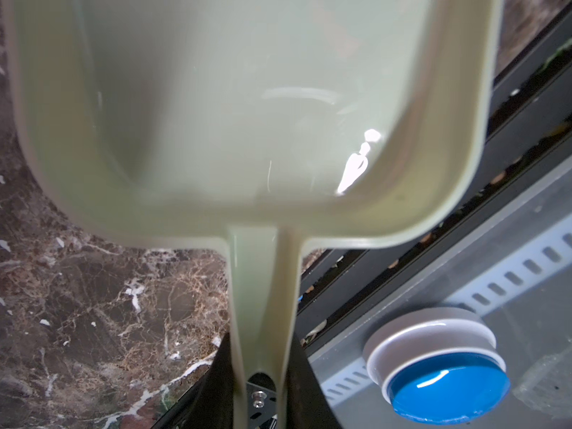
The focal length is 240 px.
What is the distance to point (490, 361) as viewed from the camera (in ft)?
0.527

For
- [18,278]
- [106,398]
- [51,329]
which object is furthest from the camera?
[106,398]

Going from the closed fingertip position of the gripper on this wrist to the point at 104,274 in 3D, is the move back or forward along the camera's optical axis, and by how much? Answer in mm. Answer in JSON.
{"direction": "forward", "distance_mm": 51}

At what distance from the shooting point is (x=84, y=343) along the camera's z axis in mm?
180

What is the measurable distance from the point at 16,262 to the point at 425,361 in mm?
263

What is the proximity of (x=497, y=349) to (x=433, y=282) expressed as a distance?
10.0cm

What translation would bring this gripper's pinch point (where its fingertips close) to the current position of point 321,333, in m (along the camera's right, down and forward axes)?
(0.038, 0.038, 0.100)

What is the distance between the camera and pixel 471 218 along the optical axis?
5.78 inches

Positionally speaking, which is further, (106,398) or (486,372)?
(106,398)

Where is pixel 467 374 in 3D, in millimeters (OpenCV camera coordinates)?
(106, 89, 159)

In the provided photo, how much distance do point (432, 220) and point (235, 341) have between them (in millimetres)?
66

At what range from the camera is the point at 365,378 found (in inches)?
8.80

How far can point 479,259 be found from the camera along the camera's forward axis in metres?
0.159

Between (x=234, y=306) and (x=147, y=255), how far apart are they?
0.099m

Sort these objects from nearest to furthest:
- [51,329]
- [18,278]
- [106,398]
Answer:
1. [18,278]
2. [51,329]
3. [106,398]

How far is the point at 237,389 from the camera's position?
3.21 inches

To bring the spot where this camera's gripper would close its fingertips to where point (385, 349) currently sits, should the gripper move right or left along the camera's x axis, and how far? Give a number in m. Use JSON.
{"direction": "right", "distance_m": 0.079}

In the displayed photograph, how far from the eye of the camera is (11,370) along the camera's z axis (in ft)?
0.633

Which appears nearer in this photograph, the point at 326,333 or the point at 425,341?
the point at 425,341

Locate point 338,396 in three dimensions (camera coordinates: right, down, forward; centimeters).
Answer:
(4.7, 15.9, 23.7)

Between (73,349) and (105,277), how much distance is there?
0.306 feet

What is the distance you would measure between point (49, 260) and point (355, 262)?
0.193m

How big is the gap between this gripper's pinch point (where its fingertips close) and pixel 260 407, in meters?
0.111

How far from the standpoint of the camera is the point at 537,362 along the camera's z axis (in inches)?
8.79

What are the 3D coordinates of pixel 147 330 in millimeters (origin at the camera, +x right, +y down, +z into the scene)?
(-107, 83, 177)

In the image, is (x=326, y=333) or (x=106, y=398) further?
(x=106, y=398)

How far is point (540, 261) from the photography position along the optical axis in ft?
0.540
